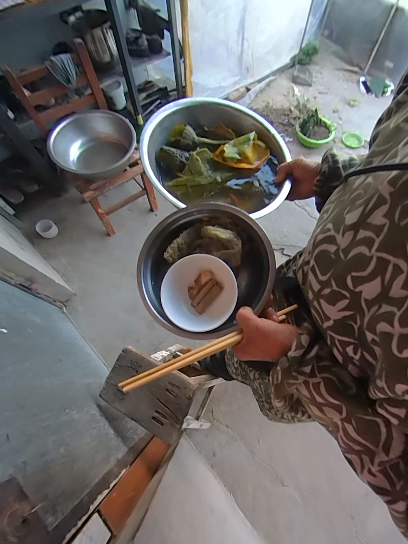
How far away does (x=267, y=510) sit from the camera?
0.93m

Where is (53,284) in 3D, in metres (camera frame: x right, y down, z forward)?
(-0.721, 0.068, 1.217)

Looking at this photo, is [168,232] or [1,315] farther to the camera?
[1,315]

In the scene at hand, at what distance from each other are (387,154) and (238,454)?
121.7cm

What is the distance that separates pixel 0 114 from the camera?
47.84 inches

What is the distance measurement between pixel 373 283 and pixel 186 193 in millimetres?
381

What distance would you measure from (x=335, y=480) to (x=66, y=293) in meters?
1.56

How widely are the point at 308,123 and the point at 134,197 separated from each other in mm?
1869

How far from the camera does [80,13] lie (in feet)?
4.40

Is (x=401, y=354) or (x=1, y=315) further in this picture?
(x=1, y=315)

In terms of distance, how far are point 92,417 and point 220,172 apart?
0.73m

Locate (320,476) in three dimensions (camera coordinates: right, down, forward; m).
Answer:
(0.516, 0.900, 0.994)

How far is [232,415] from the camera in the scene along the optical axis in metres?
1.11

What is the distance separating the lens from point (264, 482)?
97.7 cm

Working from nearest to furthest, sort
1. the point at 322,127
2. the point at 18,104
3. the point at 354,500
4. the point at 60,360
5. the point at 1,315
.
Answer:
the point at 1,315, the point at 60,360, the point at 354,500, the point at 18,104, the point at 322,127

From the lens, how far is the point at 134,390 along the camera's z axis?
754 millimetres

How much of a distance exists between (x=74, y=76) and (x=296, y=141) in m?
1.94

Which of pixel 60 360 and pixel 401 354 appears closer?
pixel 401 354

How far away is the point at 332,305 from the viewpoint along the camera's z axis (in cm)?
23.6

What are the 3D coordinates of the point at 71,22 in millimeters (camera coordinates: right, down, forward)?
(-661, -1246, 1362)

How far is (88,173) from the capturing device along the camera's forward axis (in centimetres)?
110.9

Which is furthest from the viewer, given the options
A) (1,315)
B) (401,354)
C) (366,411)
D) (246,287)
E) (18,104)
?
(18,104)

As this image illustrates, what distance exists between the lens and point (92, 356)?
109.5 centimetres
